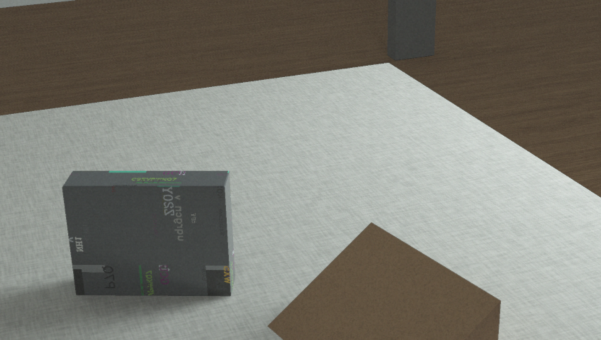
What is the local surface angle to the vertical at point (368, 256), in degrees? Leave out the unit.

59

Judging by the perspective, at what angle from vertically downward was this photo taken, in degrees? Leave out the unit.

66

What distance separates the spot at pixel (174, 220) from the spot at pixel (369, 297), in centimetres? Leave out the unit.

16.2

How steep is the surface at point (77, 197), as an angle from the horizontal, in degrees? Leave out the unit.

90

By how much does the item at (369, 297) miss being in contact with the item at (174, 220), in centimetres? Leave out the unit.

5.3

